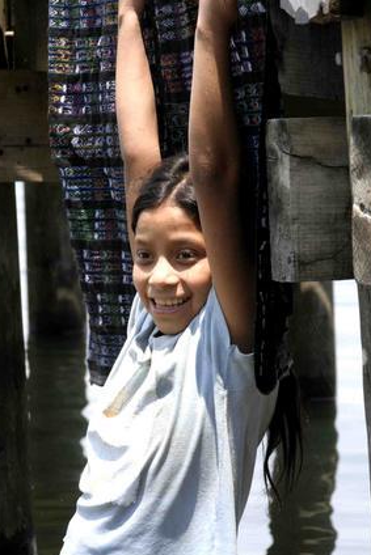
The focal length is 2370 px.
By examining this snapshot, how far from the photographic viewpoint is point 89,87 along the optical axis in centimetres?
621

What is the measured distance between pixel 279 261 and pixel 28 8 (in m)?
3.04

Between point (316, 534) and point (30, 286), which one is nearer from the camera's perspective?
point (316, 534)

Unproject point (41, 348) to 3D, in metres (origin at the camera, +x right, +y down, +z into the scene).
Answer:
(-0.94, 0.47, 15.49)

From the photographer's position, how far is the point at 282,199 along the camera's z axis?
471 cm

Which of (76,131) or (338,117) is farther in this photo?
(76,131)

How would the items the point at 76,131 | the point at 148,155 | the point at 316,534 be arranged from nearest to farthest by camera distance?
the point at 148,155 < the point at 76,131 < the point at 316,534

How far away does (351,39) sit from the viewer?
4679 millimetres

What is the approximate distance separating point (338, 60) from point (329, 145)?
0.39 metres

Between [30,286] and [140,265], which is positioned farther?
[30,286]

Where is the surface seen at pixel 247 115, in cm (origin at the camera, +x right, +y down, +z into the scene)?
(13, -35, 518)

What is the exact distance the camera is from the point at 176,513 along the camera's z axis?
4.90 meters

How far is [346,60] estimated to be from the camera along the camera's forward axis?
15.5ft

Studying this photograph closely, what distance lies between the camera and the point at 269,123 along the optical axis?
15.7ft

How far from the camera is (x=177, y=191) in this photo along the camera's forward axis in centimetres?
508

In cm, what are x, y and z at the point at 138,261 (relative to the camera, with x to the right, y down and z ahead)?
(-10, -4, 515)

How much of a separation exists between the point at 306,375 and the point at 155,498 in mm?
7570

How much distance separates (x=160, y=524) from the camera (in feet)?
16.0

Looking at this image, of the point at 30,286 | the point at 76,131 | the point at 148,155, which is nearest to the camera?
the point at 148,155

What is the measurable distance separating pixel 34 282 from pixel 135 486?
10.8m

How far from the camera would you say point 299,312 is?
12.2 metres

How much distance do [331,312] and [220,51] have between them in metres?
7.35

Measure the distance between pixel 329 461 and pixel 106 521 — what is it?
590cm
